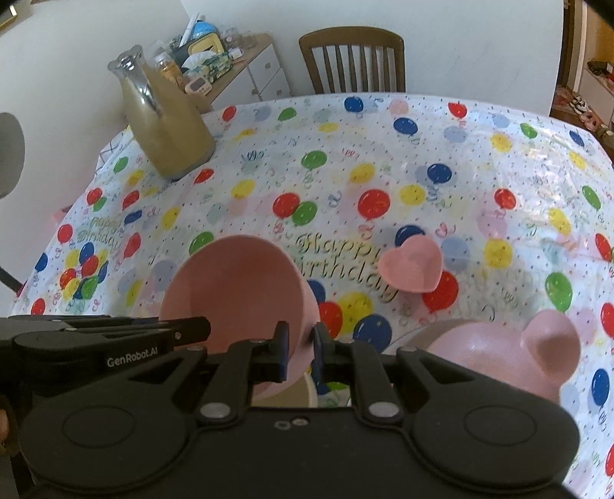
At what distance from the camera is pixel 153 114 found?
1.367 ft

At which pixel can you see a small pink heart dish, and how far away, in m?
(410, 268), 0.315 m

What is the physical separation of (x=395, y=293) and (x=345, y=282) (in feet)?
0.20

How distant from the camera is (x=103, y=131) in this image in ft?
2.31

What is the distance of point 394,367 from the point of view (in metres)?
0.08

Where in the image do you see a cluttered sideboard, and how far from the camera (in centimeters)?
(238, 73), 80.3 centimeters

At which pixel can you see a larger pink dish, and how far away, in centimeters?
(499,357), 21.0 centimeters

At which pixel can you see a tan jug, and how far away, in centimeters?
[168,127], 45.8 centimeters

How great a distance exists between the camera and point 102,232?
1.640 feet

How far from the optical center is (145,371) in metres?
0.07

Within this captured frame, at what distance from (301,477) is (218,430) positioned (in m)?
0.02

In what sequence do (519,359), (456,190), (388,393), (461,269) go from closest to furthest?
(388,393), (519,359), (461,269), (456,190)

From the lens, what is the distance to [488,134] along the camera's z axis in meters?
0.40

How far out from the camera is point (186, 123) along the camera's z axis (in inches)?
18.93

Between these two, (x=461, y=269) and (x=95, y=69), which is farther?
(x=95, y=69)

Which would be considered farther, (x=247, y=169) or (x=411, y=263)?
(x=247, y=169)

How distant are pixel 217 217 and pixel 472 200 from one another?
38.9cm

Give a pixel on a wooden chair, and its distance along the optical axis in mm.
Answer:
[353,61], 996 mm

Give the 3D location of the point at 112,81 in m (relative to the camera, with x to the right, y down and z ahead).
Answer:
(-0.653, -0.622, 0.676)

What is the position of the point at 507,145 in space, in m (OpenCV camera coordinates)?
(0.366, -0.205, 0.379)

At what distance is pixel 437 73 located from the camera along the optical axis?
36.88 inches

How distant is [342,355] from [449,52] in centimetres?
130.7
